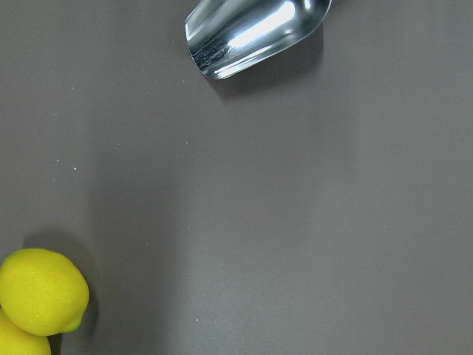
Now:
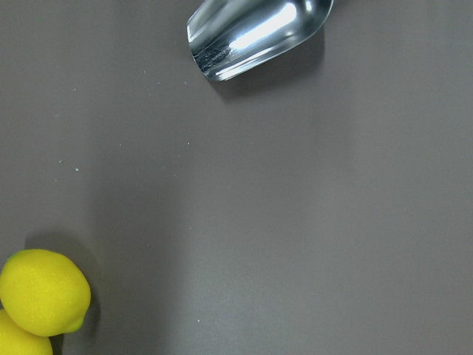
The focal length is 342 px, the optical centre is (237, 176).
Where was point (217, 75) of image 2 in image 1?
[216, 73]
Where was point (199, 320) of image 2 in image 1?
[197, 319]
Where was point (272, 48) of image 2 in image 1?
[270, 46]
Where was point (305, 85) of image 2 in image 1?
[304, 83]
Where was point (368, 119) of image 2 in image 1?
[367, 118]
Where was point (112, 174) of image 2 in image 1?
[110, 173]
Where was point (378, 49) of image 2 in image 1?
[377, 48]
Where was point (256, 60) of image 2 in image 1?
[255, 58]
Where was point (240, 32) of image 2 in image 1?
[239, 30]
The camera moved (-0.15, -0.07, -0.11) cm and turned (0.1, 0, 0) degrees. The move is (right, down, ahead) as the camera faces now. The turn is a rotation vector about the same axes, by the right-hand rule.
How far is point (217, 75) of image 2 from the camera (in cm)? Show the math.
Match in image 1: (216, 73)
Lens distortion: small
Without the rotation = (216, 73) rotated by (-0.1, 0, 0) degrees = (216, 74)
Disparity in x = 216 - 217 = -1 px, too small to triangulate
Estimated depth ≈ 33.5 cm
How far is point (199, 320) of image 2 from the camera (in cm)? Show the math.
Match in image 1: (197, 319)
Lens distortion: small
Without the rotation = (197, 319) rotated by (-0.1, 0, 0) degrees = (197, 320)
Disparity in x = 197 - 199 = -2 px, too small to triangulate
Estimated depth ≈ 34.6 cm
